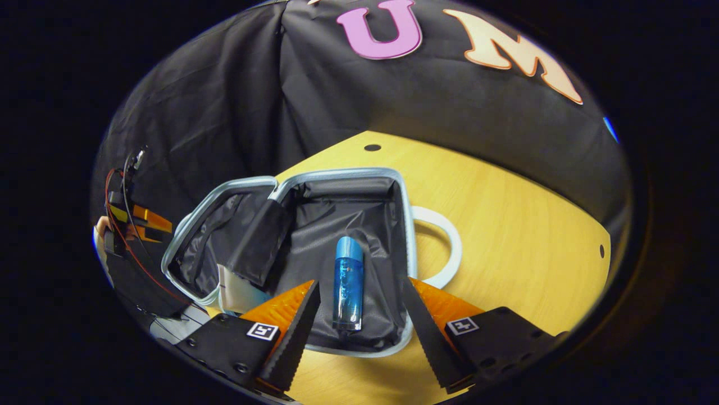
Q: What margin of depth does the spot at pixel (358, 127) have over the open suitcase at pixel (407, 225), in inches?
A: 18.6
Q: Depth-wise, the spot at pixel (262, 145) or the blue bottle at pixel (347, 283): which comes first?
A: blue bottle at pixel (347, 283)
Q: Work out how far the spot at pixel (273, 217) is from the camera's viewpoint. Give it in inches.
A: 10.4
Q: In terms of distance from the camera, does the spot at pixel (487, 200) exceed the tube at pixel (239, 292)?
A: Yes
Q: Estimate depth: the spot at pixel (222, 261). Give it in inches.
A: 9.5
